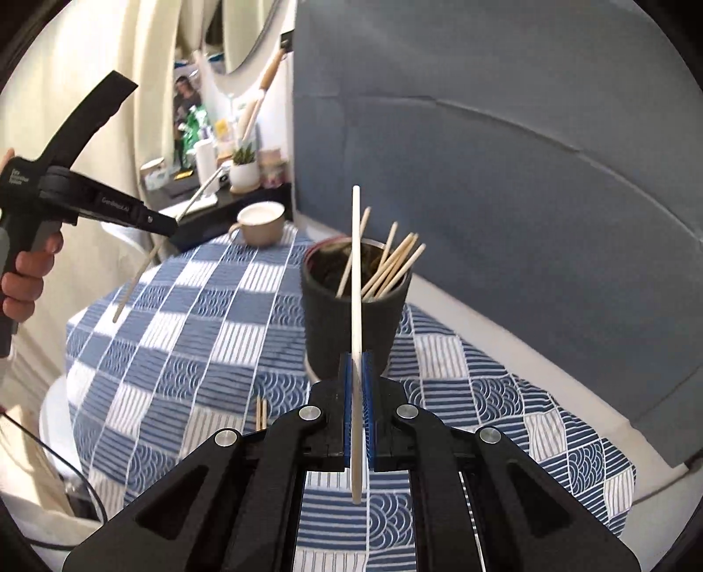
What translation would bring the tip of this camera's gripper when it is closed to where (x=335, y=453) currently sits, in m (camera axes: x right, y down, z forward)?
(-0.005, 0.006, -0.067)

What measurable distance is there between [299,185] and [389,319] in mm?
522

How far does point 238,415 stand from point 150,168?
98.7 cm

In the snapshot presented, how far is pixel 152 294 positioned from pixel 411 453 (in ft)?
1.79

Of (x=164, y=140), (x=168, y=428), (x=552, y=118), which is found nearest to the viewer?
(x=552, y=118)

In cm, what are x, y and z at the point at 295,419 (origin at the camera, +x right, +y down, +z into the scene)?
(-1.6, 3.6, 7.1)

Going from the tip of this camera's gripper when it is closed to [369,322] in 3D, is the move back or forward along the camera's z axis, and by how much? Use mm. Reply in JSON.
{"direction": "forward", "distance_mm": 110}

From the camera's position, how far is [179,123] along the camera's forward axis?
0.80 meters

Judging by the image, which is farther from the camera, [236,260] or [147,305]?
[236,260]

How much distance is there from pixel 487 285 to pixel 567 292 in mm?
136

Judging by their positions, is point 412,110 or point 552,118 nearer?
point 552,118

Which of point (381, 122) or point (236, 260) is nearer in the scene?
point (381, 122)

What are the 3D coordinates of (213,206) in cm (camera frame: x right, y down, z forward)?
(-32.7, -20.7, 56.5)

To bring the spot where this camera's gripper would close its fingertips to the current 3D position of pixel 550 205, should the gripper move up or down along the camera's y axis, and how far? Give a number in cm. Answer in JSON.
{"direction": "up", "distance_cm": 14.8}

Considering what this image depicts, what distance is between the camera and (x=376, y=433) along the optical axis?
0.07m

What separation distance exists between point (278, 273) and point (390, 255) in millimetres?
277

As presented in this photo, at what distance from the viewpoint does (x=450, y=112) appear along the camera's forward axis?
30.1 cm

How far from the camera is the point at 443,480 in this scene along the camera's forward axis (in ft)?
0.15

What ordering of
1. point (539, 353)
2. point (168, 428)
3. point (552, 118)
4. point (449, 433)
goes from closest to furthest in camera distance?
1. point (449, 433)
2. point (552, 118)
3. point (168, 428)
4. point (539, 353)

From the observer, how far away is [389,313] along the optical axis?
0.792 ft

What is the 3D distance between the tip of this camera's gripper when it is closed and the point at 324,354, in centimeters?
16.0

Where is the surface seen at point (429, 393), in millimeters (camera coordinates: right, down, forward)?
(104, 132, 329)

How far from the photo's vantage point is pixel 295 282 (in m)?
0.48

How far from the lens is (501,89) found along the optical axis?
22.9 cm

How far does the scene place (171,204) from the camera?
592 mm

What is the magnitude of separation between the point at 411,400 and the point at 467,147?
1.145ft

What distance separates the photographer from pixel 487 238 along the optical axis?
0.36 m
